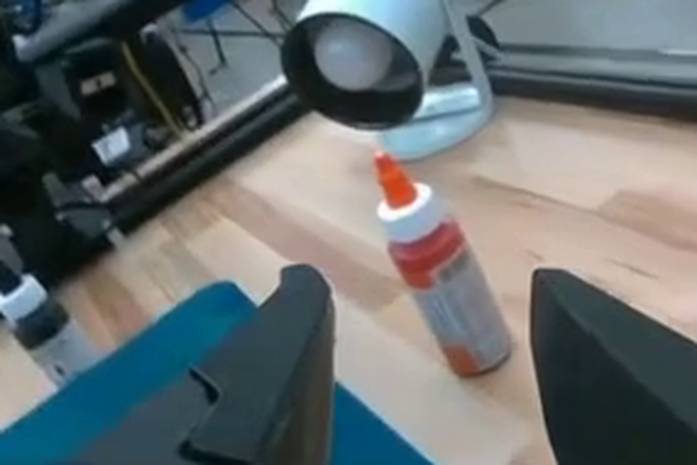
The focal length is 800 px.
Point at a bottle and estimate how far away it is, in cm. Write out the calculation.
Position in the image: (429, 250)
Opposite edges: (377, 154), (493, 367)
Span in the image = √((493 − 377)² + (367 − 154)²) = 243 px
Actual span ≈ 12.0 cm
Depth = focal length × actual span ÷ span in the image = 800 × 12.0 ÷ 243 = 39.5 cm
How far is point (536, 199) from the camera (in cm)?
50.3
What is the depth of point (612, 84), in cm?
56.0
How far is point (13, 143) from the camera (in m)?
0.537
